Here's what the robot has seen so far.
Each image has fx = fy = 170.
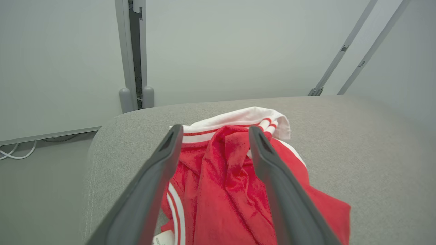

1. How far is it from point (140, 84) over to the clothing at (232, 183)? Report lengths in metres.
0.604
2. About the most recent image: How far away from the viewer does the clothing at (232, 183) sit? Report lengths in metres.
0.154
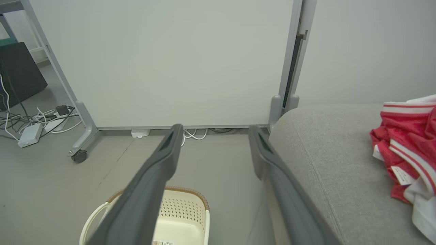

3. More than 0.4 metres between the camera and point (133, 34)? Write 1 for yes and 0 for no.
1
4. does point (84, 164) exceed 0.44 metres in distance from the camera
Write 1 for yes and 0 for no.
1
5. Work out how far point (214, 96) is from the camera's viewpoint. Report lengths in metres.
0.780
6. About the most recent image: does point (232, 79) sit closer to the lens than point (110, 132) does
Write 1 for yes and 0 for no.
1
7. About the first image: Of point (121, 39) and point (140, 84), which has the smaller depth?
point (121, 39)
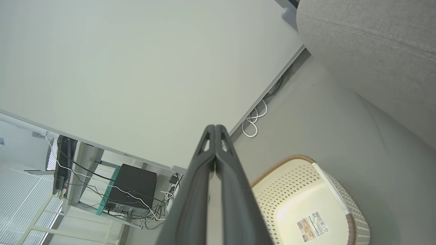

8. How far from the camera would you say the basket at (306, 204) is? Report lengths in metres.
0.498
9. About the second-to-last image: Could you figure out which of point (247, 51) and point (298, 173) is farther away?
point (247, 51)
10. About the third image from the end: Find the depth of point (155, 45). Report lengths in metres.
0.564
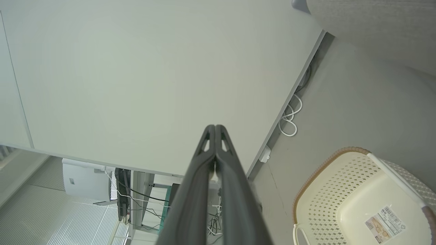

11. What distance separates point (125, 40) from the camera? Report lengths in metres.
0.615
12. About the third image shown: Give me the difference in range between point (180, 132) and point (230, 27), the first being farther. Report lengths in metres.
0.259
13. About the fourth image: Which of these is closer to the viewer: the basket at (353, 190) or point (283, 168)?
basket at (353, 190)
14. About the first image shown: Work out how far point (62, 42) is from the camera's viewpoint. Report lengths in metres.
0.442
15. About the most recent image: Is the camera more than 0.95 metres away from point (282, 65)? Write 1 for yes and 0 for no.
0
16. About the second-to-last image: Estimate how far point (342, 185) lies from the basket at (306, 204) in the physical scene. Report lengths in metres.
0.119
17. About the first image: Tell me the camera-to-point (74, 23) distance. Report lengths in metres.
0.429
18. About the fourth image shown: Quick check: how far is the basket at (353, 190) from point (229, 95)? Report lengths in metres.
0.555
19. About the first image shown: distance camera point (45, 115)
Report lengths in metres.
0.542
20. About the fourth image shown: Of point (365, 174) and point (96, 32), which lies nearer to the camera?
point (365, 174)
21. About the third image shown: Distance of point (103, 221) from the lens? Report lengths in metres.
2.378
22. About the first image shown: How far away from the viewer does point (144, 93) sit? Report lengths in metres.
0.658
